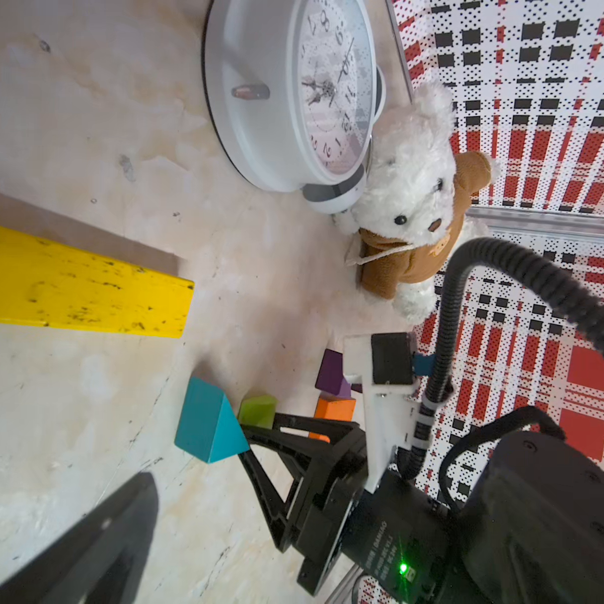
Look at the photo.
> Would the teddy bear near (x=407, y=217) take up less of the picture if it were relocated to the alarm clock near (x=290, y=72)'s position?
no
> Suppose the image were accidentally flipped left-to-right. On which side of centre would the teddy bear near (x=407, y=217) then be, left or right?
left
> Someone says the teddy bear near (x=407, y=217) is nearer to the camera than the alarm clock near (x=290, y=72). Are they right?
no
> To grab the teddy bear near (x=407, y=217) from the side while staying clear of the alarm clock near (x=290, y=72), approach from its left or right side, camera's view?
right
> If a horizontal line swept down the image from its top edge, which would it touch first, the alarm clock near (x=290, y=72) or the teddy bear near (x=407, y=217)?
the alarm clock
